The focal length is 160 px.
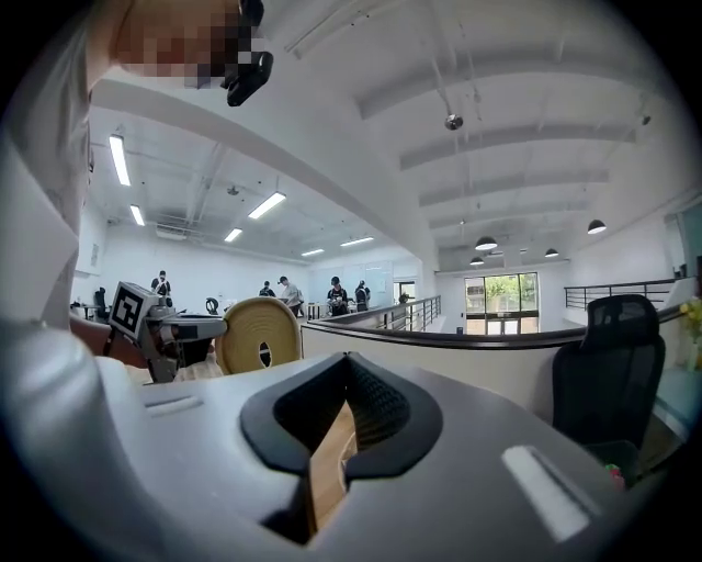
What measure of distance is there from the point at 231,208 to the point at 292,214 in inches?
71.95

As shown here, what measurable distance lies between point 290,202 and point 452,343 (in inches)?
188.57

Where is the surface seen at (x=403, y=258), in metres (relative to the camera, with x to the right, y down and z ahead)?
(1.853, -0.596, 5.648)

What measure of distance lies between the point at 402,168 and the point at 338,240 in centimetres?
404.1

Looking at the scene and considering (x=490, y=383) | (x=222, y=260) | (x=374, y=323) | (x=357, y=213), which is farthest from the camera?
(x=222, y=260)

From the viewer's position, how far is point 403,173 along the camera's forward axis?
127.86 inches

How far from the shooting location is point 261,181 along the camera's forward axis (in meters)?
3.25

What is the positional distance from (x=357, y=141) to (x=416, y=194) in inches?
113.61

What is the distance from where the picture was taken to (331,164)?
1348mm

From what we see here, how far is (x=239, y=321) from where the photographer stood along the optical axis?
0.24 m

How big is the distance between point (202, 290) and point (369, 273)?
19.661ft

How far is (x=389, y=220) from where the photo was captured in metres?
2.39

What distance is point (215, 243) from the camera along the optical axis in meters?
4.92

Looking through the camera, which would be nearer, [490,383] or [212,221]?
[490,383]

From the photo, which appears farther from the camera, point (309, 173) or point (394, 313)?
point (394, 313)

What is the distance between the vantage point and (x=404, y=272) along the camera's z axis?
5.58 metres

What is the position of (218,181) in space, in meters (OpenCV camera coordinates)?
(-2.980, -2.127, 2.874)

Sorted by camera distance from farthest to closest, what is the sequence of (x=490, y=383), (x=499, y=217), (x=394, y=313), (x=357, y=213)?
(x=499, y=217) → (x=394, y=313) → (x=357, y=213) → (x=490, y=383)

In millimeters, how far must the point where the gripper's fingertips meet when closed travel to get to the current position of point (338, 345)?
900

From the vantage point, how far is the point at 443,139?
2.28 metres

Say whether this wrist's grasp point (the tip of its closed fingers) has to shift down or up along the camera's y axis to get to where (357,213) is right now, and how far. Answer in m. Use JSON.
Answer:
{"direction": "up", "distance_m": 0.808}

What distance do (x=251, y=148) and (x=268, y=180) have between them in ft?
9.69

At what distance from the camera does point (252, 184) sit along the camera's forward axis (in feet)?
10.83

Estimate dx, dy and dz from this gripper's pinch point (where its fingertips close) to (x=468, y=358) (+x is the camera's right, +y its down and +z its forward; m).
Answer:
(0.479, 0.277, 0.430)

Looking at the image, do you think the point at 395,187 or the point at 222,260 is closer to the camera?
the point at 395,187

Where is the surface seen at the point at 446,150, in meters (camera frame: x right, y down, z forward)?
(1.834, -2.363, 2.442)

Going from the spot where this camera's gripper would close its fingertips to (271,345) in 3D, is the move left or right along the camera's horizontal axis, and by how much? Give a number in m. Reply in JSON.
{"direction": "left", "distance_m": 0.131}
